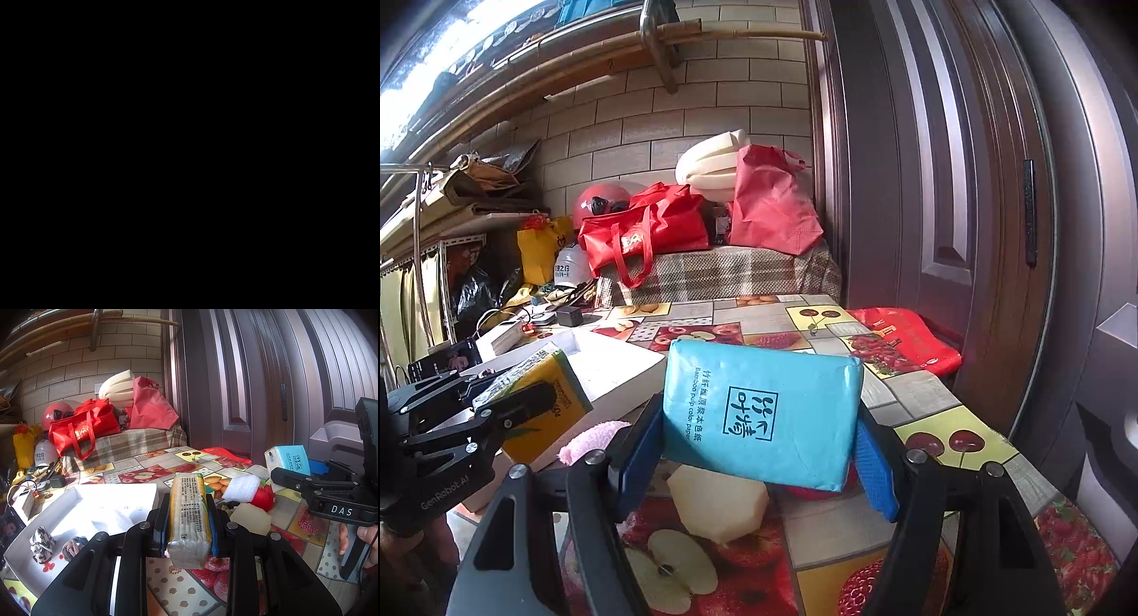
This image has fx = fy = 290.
the pale foam block seen at x=719, y=502 camera depth = 160 mm.
nearer to lens (the blue tissue pack seen at x=764, y=417 / the spot at x=659, y=209) = The blue tissue pack seen at x=764, y=417.
the spot at x=521, y=441 range from camera = 122 mm.
the pale foam block seen at x=719, y=502 ↔ the blue tissue pack seen at x=764, y=417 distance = 107 mm.
